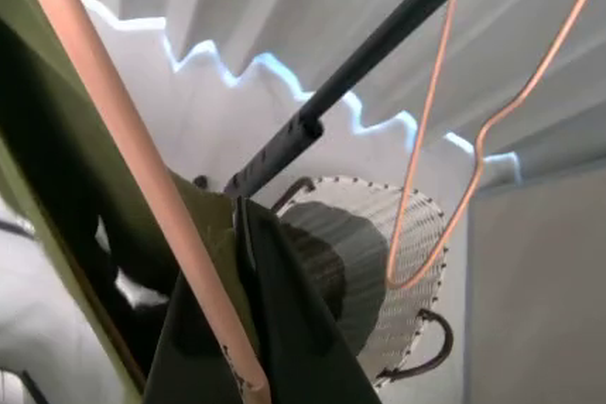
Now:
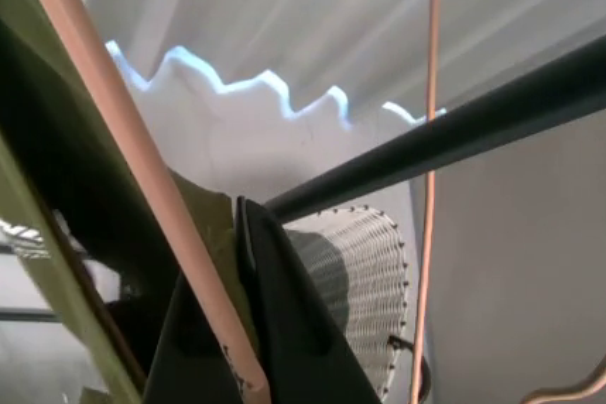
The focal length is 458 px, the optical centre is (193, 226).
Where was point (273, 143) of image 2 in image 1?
[339, 152]
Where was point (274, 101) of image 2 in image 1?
[347, 114]
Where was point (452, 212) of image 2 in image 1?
[506, 247]
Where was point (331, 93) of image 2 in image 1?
[400, 117]
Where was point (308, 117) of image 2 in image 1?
[375, 136]
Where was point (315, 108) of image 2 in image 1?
[384, 128]
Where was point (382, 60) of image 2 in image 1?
[453, 85]
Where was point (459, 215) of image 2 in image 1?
[512, 250]
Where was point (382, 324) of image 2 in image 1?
[414, 302]
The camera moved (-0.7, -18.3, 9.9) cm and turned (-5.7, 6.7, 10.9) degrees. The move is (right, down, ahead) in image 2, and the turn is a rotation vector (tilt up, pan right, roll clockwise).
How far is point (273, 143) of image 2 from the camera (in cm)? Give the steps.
Match in image 1: (339, 152)
Lens distortion: small
With the camera's turn undone = (339, 152) rotated by (5.7, -6.7, -10.9) degrees = (264, 86)
Parallax in y = 86 - 143 = -57 px
Pixels from centre = 86 - 226 = -140 px
Depth = (focal length * move down - pixels from centre * move ahead) / parallax = (458 * (-18.3) - (-140) * 9.9) / (-57) = (-8381.4 - (-1386)) / (-57) = -6995.4 / (-57) = 122.7 cm
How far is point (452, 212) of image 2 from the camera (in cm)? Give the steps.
Match in image 1: (506, 247)
Lens distortion: small
With the camera's turn undone = (506, 247) rotated by (5.7, -6.7, -10.9) degrees = (429, 151)
Parallax in y = 151 - 212 = -61 px
Pixels from centre = 151 - 226 = -75 px
Depth = (focal length * move down - pixels from centre * move ahead) / parallax = (458 * (-18.3) - (-75) * 9.9) / (-61) = (-8381.4 - (-742.5)) / (-61) = -7638.9 / (-61) = 125.2 cm
